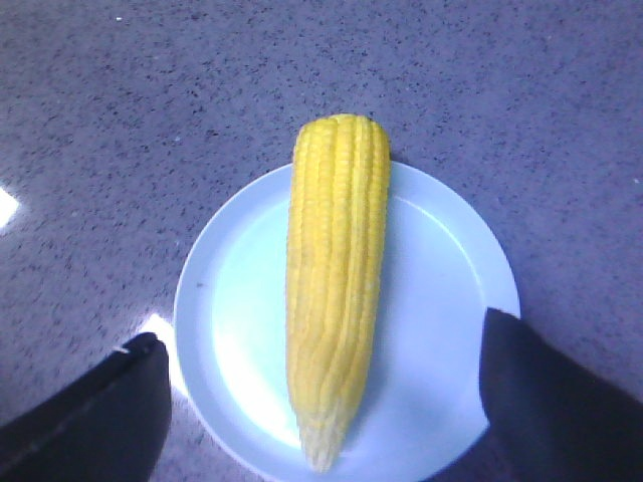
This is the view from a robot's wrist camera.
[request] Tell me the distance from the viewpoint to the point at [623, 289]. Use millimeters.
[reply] 274 millimeters.
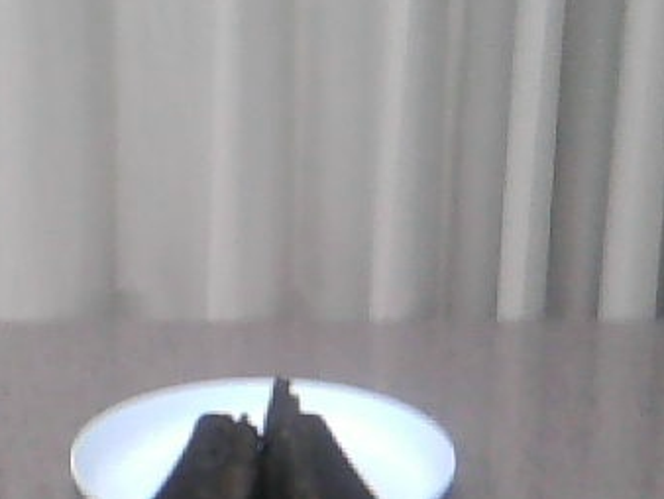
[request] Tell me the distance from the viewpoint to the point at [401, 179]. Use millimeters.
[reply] 764 millimeters.
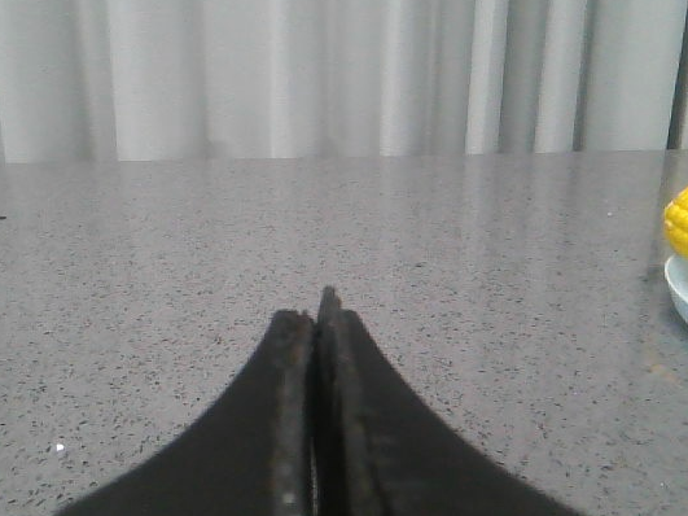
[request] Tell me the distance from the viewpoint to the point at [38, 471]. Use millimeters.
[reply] 250 millimeters.
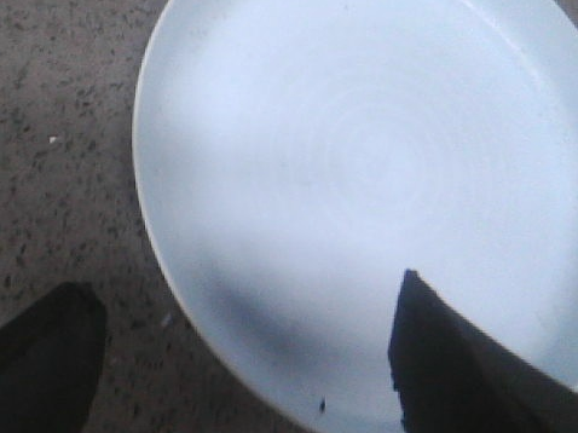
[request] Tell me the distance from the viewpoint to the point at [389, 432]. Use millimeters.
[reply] 188 millimeters.
